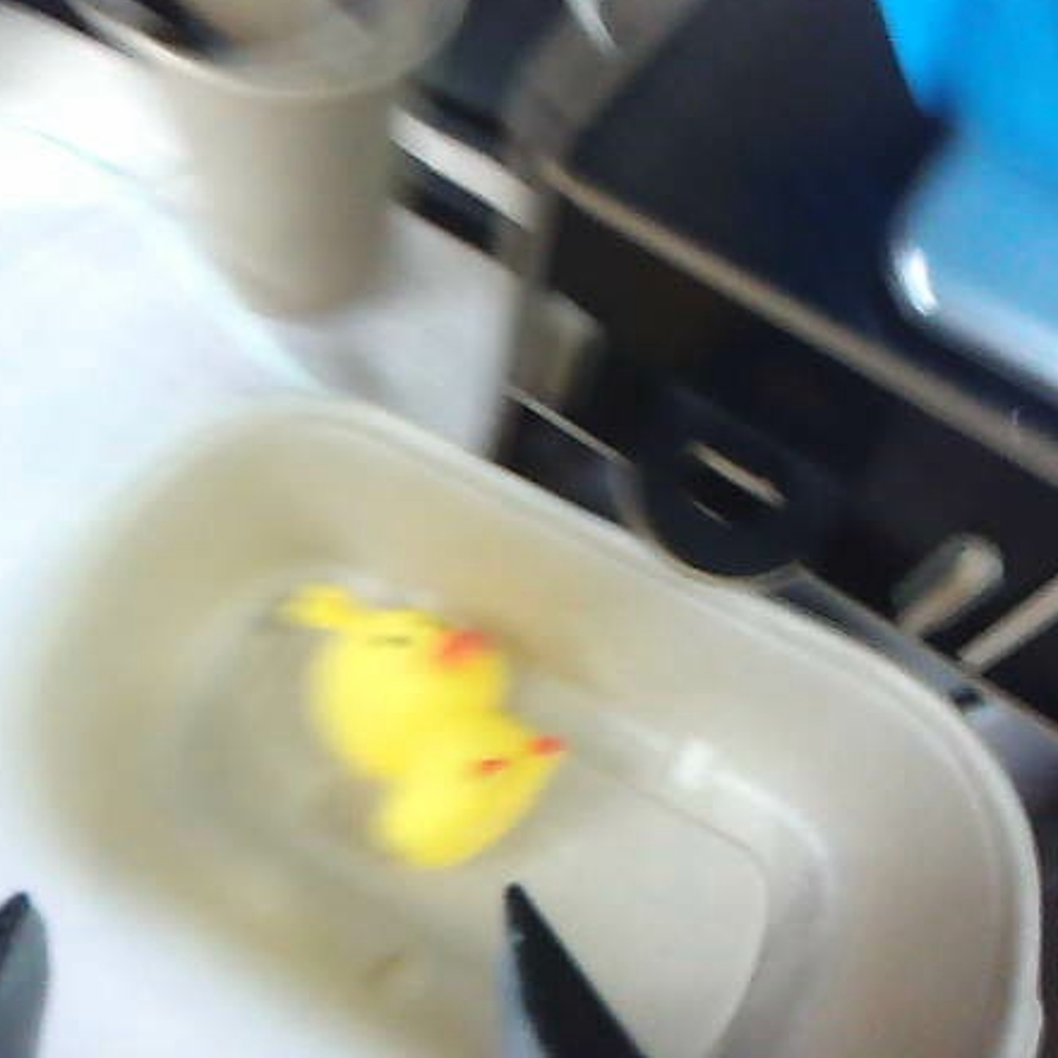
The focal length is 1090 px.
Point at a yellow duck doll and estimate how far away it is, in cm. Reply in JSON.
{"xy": [406, 687], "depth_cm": 21.4}
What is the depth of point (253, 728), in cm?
24.4
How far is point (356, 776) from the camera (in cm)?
23.9
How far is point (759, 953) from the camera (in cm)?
22.3
